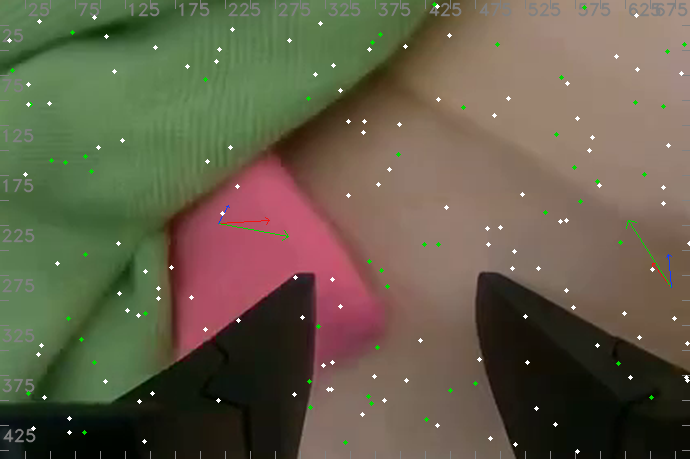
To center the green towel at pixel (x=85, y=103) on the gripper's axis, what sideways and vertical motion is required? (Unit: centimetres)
To aim the arm at the green towel at pixel (x=85, y=103), jog it 7.1 cm to the left and 3.5 cm up.
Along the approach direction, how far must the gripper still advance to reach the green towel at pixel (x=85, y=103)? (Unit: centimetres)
Projected onto the approach axis, the distance from the fingertips to the green towel at pixel (x=85, y=103) comes to 2.1 cm.
